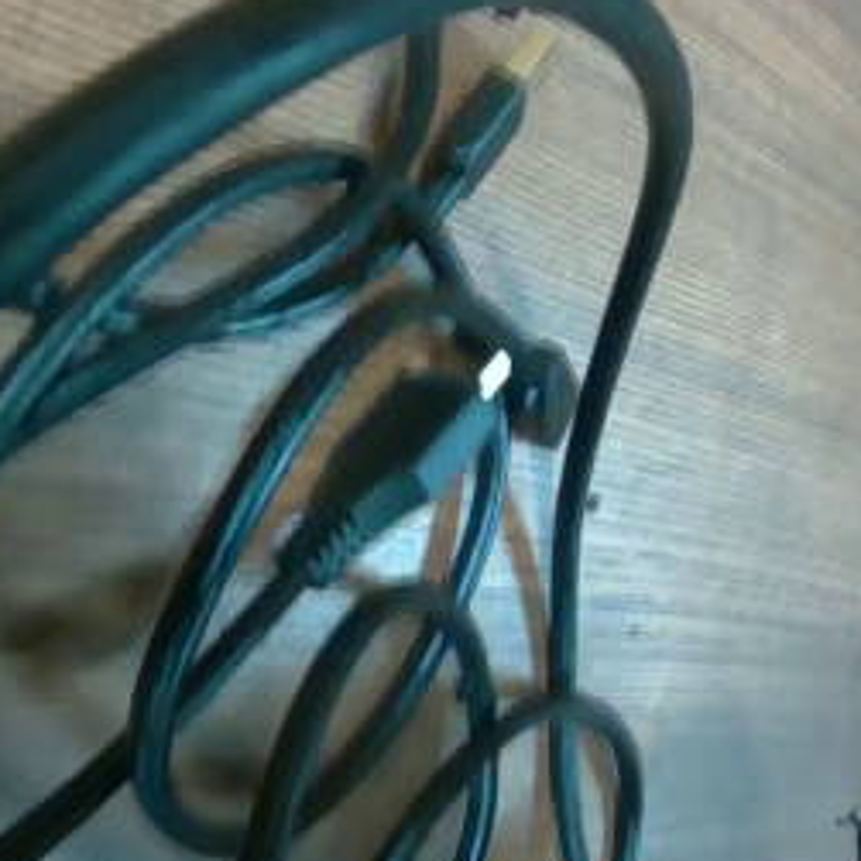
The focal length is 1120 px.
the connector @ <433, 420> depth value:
18.7 cm
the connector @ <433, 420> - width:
1.8 cm
